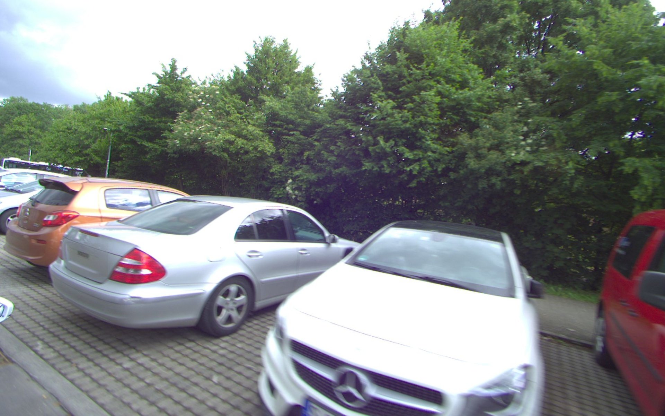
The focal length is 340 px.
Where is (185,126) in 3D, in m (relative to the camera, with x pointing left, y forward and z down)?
(5.97, 13.69, -3.51)

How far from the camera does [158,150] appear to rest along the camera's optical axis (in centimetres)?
1506

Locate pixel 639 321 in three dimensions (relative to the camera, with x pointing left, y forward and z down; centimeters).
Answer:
(-253, 283, 83)

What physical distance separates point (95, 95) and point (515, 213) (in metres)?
24.9

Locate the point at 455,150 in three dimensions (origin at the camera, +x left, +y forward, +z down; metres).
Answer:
(-3.54, 9.95, -1.86)

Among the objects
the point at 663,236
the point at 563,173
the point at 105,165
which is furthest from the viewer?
the point at 105,165

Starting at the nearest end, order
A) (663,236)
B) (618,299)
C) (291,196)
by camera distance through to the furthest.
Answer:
(663,236) < (618,299) < (291,196)

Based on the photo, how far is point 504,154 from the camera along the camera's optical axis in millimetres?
9452

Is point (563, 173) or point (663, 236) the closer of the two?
point (663, 236)

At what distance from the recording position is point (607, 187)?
8.97 m

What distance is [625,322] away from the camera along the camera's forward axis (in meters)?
3.16

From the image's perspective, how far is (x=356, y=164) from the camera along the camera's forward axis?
11.5 metres

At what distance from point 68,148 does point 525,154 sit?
79.9 feet

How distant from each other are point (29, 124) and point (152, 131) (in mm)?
89754

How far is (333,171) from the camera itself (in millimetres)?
11283

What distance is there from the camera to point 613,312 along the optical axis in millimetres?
3755

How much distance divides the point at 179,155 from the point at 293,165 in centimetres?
584

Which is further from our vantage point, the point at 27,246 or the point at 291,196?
the point at 291,196

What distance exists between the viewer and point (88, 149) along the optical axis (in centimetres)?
2151

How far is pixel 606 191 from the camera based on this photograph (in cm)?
878

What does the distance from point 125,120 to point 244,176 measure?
8.45 meters

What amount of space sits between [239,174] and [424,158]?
27.6ft

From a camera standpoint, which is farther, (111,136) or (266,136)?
(111,136)
